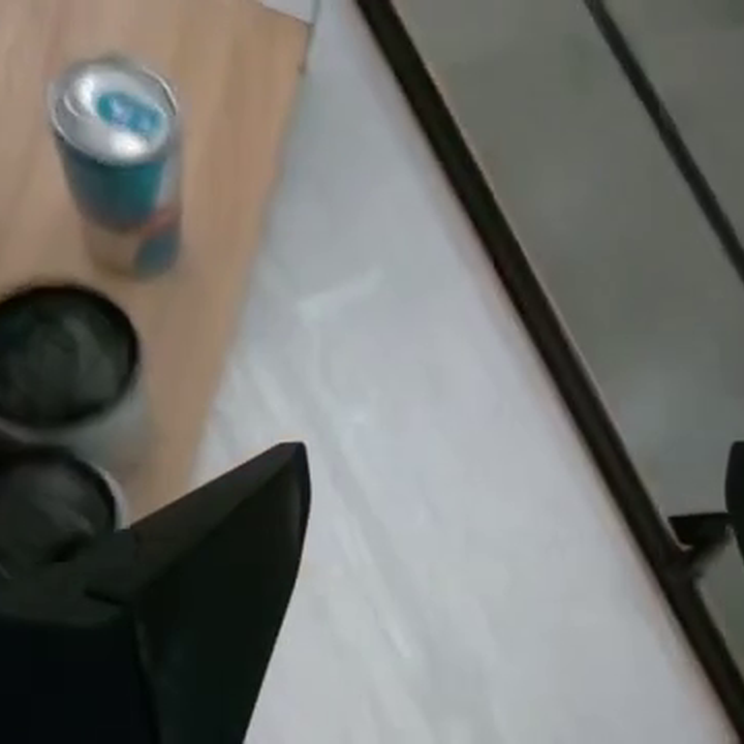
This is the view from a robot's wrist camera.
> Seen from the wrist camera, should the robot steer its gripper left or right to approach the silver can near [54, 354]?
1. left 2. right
1
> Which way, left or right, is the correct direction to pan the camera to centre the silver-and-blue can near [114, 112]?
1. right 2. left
2
